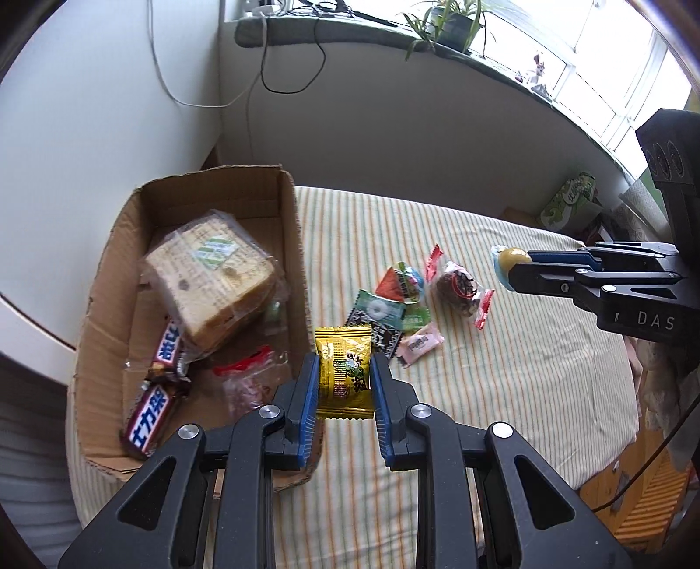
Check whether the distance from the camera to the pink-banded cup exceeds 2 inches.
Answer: I don't see the pink-banded cup anywhere in the frame.
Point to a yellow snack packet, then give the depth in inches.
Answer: (344,372), 4.3 inches
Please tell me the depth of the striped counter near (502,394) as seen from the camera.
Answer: About 8.8 inches.
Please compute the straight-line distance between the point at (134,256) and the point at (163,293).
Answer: I'd say 3.3 inches.
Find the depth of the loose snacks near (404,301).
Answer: Around 9.5 inches.
